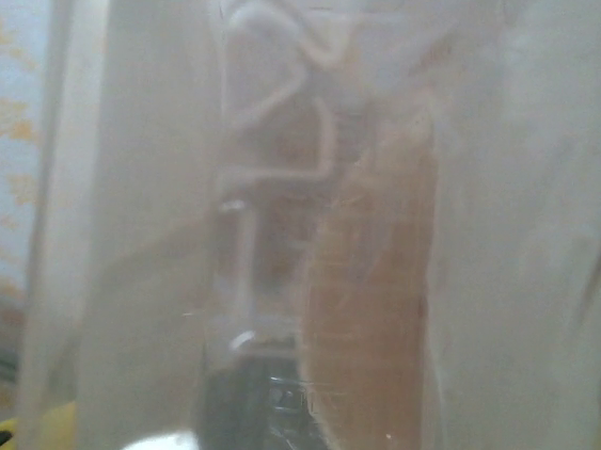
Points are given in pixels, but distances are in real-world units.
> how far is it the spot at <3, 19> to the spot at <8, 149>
About 5.5 inches.
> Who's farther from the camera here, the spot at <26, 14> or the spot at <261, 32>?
I think the spot at <26, 14>.
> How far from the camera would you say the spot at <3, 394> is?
The camera is 29.2 inches from the spot at <3, 394>.
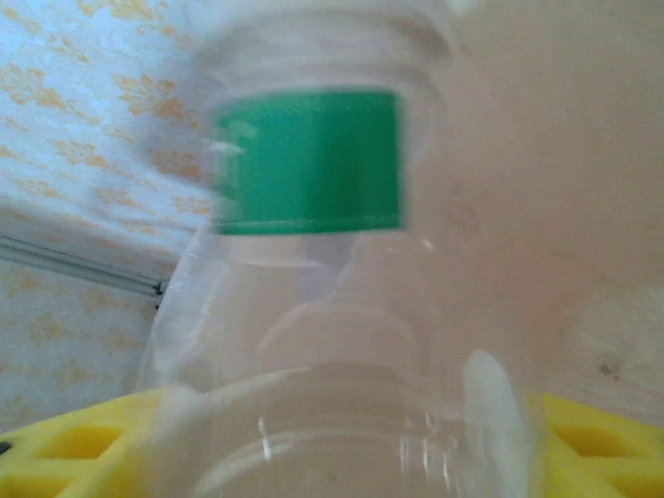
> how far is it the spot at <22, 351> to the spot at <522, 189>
About 32.8 inches.
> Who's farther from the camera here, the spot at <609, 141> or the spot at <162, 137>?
I think the spot at <162, 137>.
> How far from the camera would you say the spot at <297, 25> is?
The camera is 8.8 inches from the spot at <297, 25>.
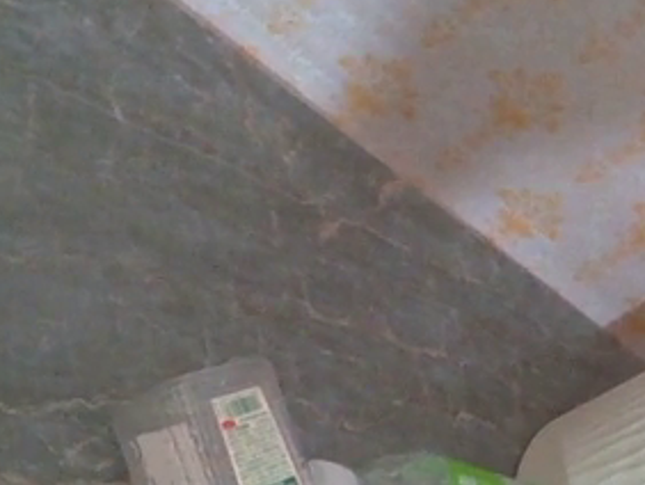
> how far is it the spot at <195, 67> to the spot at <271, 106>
About 2.1 inches.
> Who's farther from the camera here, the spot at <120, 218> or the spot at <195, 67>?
I think the spot at <195, 67>.
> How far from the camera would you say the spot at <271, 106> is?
The camera is 22.1 inches from the spot at <271, 106>.
